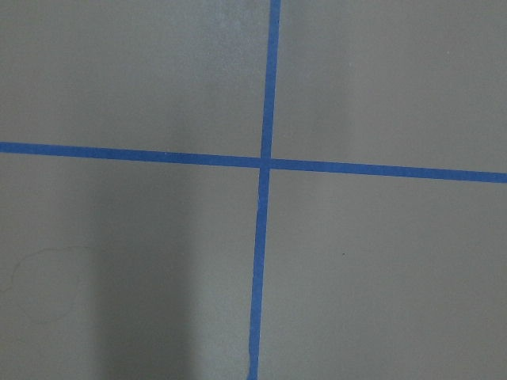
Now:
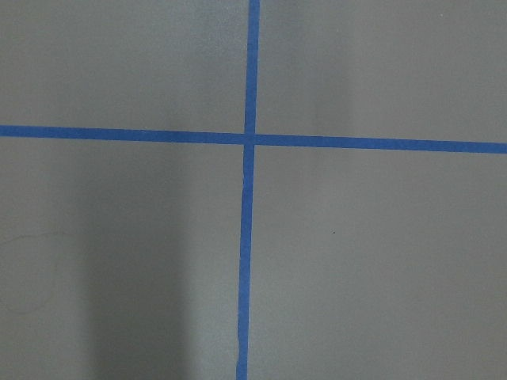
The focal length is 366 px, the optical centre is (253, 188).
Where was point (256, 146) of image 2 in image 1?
[271, 170]
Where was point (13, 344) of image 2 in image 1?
[32, 354]
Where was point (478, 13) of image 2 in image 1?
[481, 52]
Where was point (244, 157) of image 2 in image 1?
[259, 180]
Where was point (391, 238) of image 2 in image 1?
[397, 261]
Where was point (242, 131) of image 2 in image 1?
[259, 156]
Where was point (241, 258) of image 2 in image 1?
[254, 276]
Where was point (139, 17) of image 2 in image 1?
[165, 47]
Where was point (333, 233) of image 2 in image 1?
[342, 254]
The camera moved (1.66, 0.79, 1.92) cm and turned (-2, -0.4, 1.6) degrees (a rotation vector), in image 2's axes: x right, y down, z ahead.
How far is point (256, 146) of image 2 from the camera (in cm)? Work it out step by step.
Match in image 1: (271, 170)
Lens distortion: small
Corrected for the turn = (271, 170) rotated by (2, 0.4, -1.6) degrees = (273, 157)
Shift in x = 273 - 256 = 17 px
Pixels from centre = 273 - 253 = 20 px
Depth = (focal length * move right - pixels from centre * move ahead) / shift = (366 * 1.66 - 20 * 1.92) / 17 = (607.56 - 38.4) / 17 = 569.16 / 17 = 33.5 cm
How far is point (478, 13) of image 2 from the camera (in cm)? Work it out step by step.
Match in image 1: (481, 52)
Lens distortion: small
Corrected for the turn = (481, 52) rotated by (2, 0.4, -1.6) degrees = (484, 30)
Shift in y = 30 - 13 = 17 px
Pixels from centre = 30 - 188 = -158 px
Depth = (focal length * move down - pixels from centre * move ahead) / shift = (366 * 0.79 - (-158) * 1.92) / 17 = (289.14 - (-303.36)) / 17 = 592.5 / 17 = 34.9 cm
